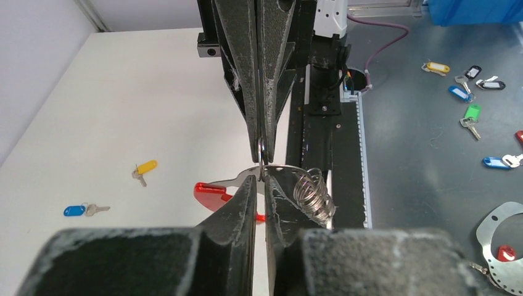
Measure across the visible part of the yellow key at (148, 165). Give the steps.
True size ≈ 4.9 cm
Opposite edges: (136, 172), (157, 162)
Apparent size = √((157 - 136)² + (172 - 162)²) = 23 px
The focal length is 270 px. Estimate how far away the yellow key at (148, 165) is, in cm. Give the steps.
Distance = focal length × true size / apparent size = 270 × 4.9 / 23 = 57.5 cm
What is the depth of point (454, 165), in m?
0.500
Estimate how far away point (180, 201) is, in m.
0.542
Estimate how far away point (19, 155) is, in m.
0.662
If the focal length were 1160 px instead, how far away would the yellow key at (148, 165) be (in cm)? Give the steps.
Distance = focal length × true size / apparent size = 1160 × 4.9 / 23 = 247.1 cm
